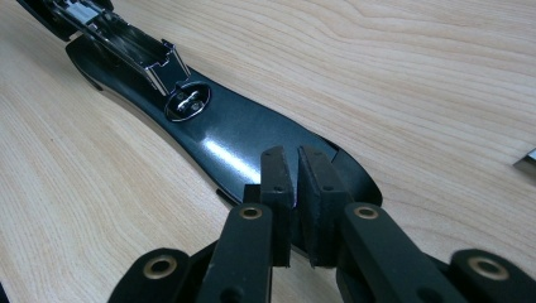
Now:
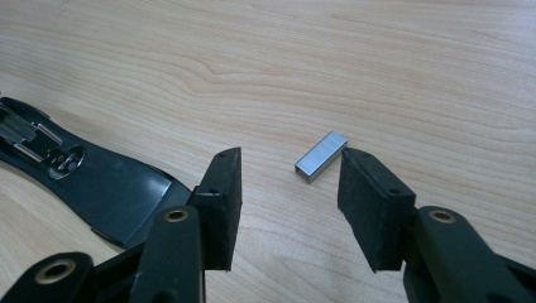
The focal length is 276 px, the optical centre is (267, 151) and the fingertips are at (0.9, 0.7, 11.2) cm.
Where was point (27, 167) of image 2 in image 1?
[140, 99]
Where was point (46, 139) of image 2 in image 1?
[176, 68]
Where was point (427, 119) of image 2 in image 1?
out of view
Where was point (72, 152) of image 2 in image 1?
[194, 90]
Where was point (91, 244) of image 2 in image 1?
[209, 207]
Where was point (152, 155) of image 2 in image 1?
[287, 109]
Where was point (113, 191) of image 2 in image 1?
[248, 147]
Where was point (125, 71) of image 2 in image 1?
[245, 3]
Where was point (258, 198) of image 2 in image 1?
[451, 192]
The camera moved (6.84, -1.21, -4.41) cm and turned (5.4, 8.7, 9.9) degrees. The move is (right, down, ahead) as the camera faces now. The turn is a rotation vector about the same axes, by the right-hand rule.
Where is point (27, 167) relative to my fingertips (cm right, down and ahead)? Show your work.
Match in image 1: (140, 99)
Lens distortion: small
Without the rotation = (140, 99) rotated by (-5.4, -8.7, -9.9) degrees = (81, 150)
Shift in x = 81 - 27 = 54 px
Pixels from centre = 81 - 267 = -186 px
Depth = (focal length × move right - pixels from centre × move ahead) / shift = (276 × 6.84 - (-186) × (-4.41)) / 54 = (1887.84 - 820.26) / 54 = 1067.58 / 54 = 19.8 cm
Right of the camera ≈ -17.5 cm
Down from the camera ≈ 1.2 cm
From the fingertips = (right, down, depth) - fingertips = (-17.5, 1.2, 19.8) - (0.9, 0.7, 11.2) = (-18.4, 0.5, 8.6) cm
If I closed now, would that point be between the fingertips? no
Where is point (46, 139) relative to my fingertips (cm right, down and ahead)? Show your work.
Match in image 1: (176, 68)
Lens distortion: small
Without the rotation = (176, 68) rotated by (-5.4, -8.7, -9.9) degrees = (118, 112)
Shift in x = 118 - 46 = 72 px
Pixels from centre = 118 - 267 = -149 px
Depth = (focal length × move right - pixels from centre × move ahead) / shift = (276 × 6.84 - (-149) × (-4.41)) / 72 = (1887.84 - 657.09) / 72 = 1230.75 / 72 = 17.1 cm
Right of the camera ≈ -13.9 cm
Down from the camera ≈ -0.7 cm
From the fingertips = (right, down, depth) - fingertips = (-13.9, -0.7, 17.1) - (0.9, 0.7, 11.2) = (-14.8, -1.4, 5.9) cm
If I closed now, would that point be between the fingertips? no
